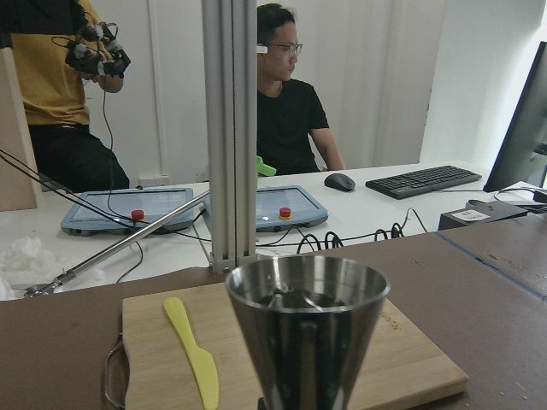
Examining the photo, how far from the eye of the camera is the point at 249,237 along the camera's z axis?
1.907ft

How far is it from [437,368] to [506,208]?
0.727 metres

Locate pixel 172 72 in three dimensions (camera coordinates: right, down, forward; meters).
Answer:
(-0.584, -0.776, 2.281)

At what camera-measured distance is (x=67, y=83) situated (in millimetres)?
1410

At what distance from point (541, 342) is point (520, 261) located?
0.221 m

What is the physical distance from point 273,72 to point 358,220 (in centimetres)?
78.3

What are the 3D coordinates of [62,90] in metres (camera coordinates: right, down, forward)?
(-0.744, -0.413, 1.397)

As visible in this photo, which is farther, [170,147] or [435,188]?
[170,147]

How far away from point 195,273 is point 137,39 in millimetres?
1968

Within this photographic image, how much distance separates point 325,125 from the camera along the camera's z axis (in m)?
1.704

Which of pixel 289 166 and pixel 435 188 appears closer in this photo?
pixel 435 188

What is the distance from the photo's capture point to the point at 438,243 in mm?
716

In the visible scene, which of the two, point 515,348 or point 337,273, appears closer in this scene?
point 337,273

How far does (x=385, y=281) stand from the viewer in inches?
4.76

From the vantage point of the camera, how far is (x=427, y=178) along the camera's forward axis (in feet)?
4.448

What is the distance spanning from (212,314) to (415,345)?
23.6 cm

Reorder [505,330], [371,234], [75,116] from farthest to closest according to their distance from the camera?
1. [75,116]
2. [371,234]
3. [505,330]

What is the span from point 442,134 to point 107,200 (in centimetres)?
196.4

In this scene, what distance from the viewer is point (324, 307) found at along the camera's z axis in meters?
0.142

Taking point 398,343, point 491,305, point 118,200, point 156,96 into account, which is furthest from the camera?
point 156,96

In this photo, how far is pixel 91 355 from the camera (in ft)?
1.417

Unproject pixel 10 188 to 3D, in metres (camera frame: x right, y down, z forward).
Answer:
(-0.670, -0.048, 1.008)

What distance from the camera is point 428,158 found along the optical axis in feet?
7.750
